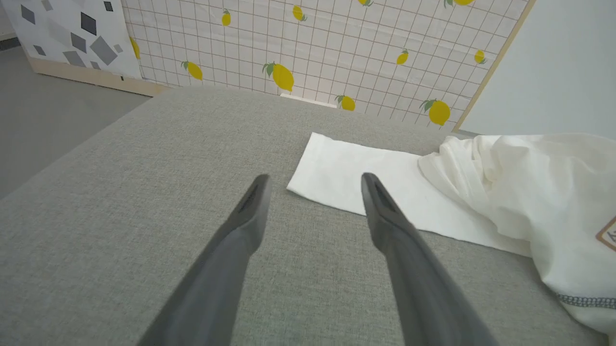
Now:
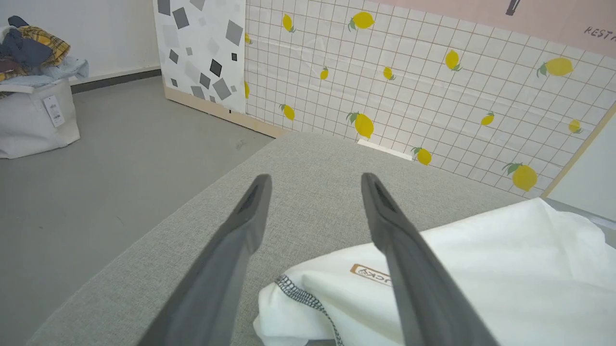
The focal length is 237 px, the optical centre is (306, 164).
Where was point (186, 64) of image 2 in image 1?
[48, 23]
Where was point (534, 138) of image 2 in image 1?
[445, 72]
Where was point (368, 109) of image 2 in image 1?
[284, 57]
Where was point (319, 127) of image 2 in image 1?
[234, 84]
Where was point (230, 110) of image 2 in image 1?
[122, 77]
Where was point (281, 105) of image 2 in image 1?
[183, 63]
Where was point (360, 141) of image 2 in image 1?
[281, 96]
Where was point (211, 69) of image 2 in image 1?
[82, 26]
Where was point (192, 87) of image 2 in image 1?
[65, 53]
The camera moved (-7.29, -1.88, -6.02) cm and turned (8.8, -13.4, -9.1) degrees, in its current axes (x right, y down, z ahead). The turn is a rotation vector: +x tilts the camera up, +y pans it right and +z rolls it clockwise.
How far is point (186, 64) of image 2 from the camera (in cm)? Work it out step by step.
Match in image 1: (48, 23)
Lens distortion: too large to triangulate
Depth by eye ≈ 117.6 cm
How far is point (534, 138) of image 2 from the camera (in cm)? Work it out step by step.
Match in image 1: (445, 72)
Lens distortion: too large to triangulate
Depth by eye ≈ 74.1 cm
